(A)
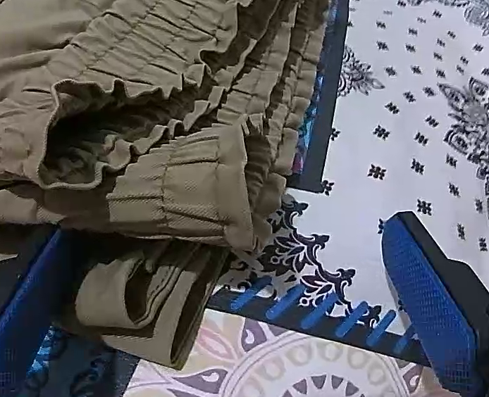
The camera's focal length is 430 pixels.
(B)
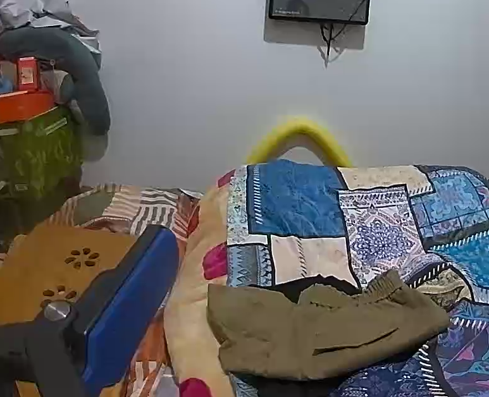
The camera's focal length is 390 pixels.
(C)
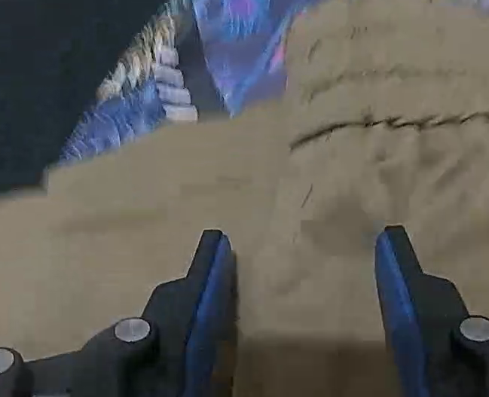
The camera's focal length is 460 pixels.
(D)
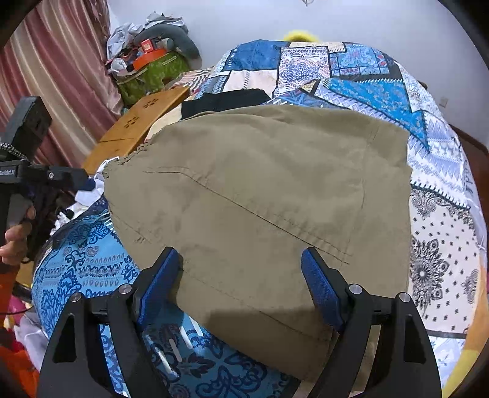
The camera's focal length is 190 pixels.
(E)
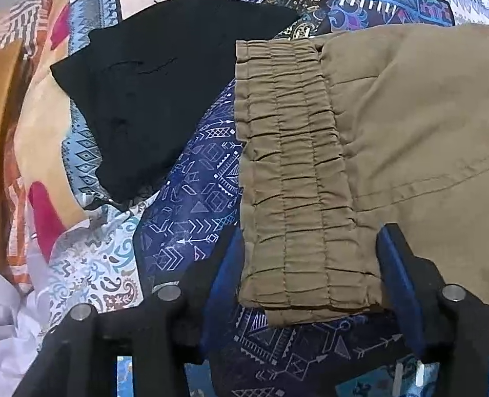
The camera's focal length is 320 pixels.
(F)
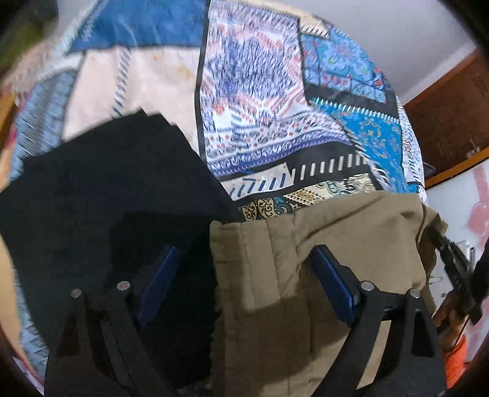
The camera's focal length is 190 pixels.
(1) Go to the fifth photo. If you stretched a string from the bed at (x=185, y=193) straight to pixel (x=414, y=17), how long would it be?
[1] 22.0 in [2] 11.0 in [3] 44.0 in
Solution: 2
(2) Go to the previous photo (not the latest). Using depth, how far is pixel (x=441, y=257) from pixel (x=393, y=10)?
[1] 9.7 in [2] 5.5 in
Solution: 1
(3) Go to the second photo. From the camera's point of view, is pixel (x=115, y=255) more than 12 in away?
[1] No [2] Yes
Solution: 2
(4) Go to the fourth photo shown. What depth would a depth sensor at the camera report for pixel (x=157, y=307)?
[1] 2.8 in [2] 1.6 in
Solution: 1
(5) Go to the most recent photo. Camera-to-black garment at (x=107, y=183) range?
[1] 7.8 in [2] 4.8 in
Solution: 2
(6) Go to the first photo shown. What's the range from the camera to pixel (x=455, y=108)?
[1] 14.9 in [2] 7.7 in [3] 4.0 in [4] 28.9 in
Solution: 2
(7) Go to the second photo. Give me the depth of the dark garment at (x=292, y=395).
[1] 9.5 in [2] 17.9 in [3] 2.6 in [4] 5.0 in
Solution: 2
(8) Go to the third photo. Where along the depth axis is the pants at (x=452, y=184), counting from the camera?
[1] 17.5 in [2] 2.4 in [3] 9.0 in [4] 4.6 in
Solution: 4
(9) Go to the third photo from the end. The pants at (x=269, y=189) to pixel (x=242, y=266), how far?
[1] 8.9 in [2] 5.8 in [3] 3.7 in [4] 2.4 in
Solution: 4
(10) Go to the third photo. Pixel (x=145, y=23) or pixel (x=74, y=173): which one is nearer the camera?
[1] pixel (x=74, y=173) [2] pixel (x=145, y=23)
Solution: 1
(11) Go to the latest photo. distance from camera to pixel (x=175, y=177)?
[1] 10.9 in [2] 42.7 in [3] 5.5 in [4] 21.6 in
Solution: 3
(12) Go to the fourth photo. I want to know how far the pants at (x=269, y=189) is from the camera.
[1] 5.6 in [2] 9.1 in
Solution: 1
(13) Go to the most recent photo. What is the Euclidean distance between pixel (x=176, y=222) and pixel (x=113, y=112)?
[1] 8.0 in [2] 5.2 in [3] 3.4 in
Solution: 2
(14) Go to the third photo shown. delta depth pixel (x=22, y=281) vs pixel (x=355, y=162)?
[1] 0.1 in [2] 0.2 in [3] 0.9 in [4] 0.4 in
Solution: 3
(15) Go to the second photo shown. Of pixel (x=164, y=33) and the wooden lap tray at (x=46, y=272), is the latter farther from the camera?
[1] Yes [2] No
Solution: 2
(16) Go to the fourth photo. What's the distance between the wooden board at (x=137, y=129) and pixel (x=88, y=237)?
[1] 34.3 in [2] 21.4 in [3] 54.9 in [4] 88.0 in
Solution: 2
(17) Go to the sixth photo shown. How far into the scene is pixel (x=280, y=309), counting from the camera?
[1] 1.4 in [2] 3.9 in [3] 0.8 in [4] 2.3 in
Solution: 2
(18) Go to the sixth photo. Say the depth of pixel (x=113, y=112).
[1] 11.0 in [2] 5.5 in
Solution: 2
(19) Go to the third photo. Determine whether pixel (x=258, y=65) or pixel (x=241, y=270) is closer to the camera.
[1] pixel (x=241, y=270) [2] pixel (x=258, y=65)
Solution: 1
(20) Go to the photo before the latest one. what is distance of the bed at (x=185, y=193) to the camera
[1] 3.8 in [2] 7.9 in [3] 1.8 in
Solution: 2
